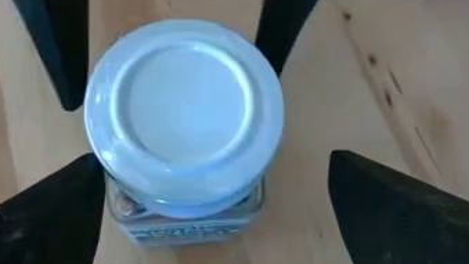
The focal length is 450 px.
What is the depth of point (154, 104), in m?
0.101
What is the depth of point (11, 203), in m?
0.076
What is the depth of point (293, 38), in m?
0.132
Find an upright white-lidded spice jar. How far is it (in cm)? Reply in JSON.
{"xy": [186, 122], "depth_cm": 9.8}
